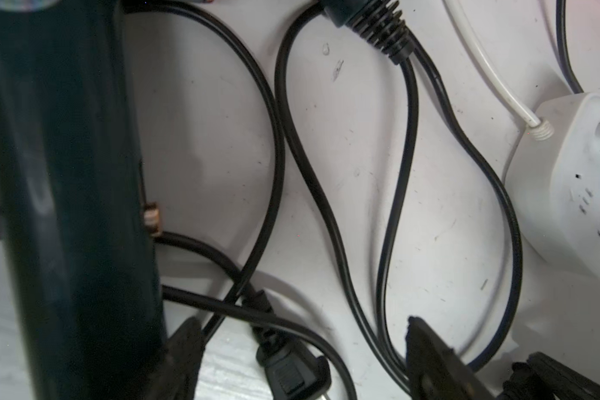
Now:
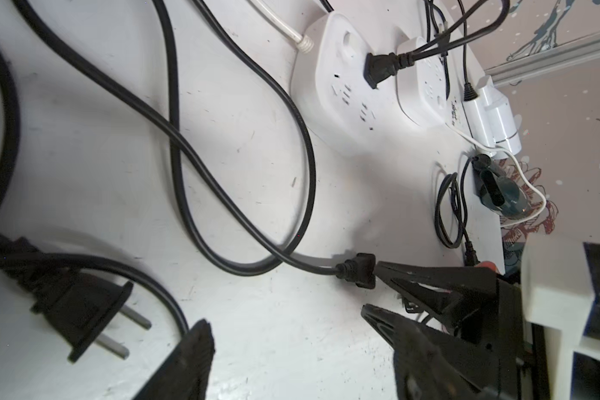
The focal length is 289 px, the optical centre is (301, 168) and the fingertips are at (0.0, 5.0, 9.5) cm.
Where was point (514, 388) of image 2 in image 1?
out of view
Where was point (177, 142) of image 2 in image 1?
[390, 226]
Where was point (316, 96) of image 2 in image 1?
[545, 198]
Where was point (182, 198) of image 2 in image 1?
[384, 280]
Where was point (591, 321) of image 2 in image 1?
out of view
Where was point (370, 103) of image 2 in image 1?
out of view
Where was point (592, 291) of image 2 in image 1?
out of view
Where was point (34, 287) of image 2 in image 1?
[264, 341]
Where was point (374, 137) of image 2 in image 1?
out of view
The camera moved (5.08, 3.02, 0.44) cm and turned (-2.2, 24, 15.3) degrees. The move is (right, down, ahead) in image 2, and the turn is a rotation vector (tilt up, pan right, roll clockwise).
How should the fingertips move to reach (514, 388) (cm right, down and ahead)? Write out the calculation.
In image 1: out of view, so can't triangulate
Depth by eye ≈ 15.8 cm
Right of the camera ≈ 11.7 cm
Down from the camera ≈ 11.3 cm
Offset = (right, down, depth) − fingertips = (11.7, 11.3, 15.8) − (0.0, 5.0, 9.5) = (11.7, 6.3, 6.3) cm
Is that point where the fingertips would close? no
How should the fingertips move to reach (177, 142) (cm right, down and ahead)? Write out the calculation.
In image 1: (390, 226)
Lens distortion: small
Without the rotation = (390, 226) rotated by (2.2, -24, -15.3) degrees = (277, 204)
Shift in x = 277 − 177 = 100 px
Pixels from centre = 277 − 301 = -24 px
Depth = (focal length × move right − pixels from centre × move ahead) ÷ shift = (289 × 5.08 − (-24) × 0.44) ÷ 100 = (1468.12 − (-10.56)) ÷ 100 = 1478.68 ÷ 100 = 14.8 cm
Right of the camera = (x − centre x) × depth ÷ focal length = (177 − 301) × 14.8 ÷ 289 = -6.4 cm
Down from the camera = (y − centre y) × depth ÷ focal length = (142 − 168) × 14.8 ÷ 289 = -1.3 cm
Offset = (right, down, depth) − fingertips = (-6.4, -1.3, 14.8) − (0.0, 5.0, 9.5) = (-6.4, -6.3, 5.3) cm
Is that point where the fingertips would close? no
